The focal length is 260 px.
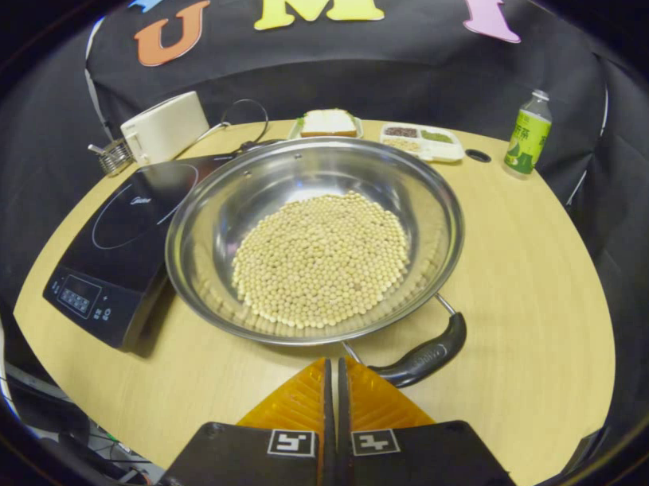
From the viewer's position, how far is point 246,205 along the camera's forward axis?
1.013 ft

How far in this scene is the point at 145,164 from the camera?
1.568 ft

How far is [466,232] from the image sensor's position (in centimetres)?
29.0

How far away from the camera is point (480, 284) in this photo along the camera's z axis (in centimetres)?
23.5

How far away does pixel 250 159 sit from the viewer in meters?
0.306

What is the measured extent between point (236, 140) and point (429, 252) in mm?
541

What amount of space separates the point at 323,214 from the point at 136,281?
228mm

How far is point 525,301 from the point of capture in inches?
8.32

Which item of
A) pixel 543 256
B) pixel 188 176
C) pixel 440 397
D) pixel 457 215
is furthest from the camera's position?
pixel 188 176

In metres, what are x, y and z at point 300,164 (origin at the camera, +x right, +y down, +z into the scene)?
(-0.031, -0.117, 0.320)

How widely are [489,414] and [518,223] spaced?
292 mm

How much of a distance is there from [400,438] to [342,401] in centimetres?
4.1

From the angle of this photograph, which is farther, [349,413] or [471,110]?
[471,110]

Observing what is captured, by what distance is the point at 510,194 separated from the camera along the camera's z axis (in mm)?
343

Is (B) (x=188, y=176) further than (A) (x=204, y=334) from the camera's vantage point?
Yes

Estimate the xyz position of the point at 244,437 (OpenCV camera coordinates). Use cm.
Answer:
(-2.7, 7.0, 5.7)

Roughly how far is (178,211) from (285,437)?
261mm

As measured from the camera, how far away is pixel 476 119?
1.889ft

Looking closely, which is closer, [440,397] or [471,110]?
[440,397]

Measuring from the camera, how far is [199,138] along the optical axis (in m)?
0.595

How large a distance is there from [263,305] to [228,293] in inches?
1.53

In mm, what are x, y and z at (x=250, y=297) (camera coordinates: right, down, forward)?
(-71, 58, 234)

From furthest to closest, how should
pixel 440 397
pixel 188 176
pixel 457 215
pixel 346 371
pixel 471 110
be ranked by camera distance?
pixel 471 110 > pixel 188 176 > pixel 457 215 > pixel 440 397 > pixel 346 371
